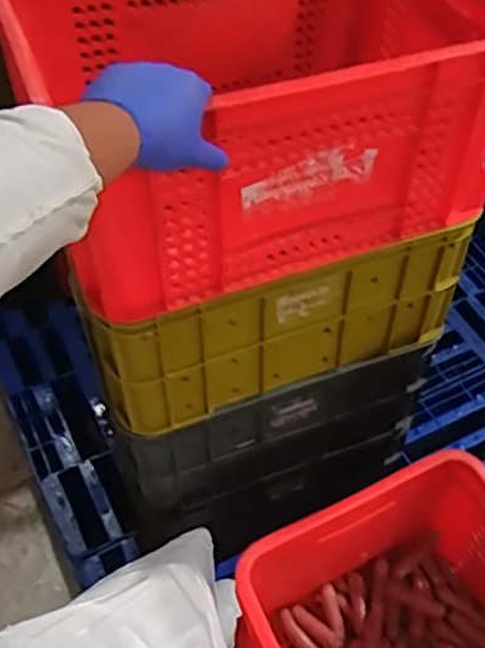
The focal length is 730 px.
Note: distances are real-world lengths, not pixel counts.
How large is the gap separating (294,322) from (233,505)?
45.0 centimetres

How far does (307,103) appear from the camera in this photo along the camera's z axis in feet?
2.235

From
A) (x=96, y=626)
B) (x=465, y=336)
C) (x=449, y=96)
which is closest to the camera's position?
(x=96, y=626)

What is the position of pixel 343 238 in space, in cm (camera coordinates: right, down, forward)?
(12.2, -10.2, 86.2)

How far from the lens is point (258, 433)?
3.575 ft

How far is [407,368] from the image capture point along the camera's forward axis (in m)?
1.100

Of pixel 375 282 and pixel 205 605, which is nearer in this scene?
pixel 205 605

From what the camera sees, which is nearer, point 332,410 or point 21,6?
point 21,6

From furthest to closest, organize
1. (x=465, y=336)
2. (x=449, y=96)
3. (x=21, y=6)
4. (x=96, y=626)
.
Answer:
1. (x=465, y=336)
2. (x=21, y=6)
3. (x=449, y=96)
4. (x=96, y=626)

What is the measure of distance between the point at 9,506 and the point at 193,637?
3.297 ft

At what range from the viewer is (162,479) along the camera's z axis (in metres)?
1.089

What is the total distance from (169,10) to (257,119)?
1.118 feet

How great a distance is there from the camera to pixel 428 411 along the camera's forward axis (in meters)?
1.542

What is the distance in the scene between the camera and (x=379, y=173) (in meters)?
0.811

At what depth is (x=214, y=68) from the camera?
101.8cm

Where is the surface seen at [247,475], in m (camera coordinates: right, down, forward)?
(0.010, 0.238, 1.158)

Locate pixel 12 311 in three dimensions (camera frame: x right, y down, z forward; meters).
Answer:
(-0.516, -0.030, 1.704)

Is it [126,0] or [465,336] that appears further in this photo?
[465,336]

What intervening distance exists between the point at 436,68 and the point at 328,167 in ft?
0.488

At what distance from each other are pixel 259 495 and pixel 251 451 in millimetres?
175

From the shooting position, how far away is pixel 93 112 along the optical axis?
1.757 ft

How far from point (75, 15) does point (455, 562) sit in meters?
0.927

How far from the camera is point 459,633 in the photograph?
0.990m
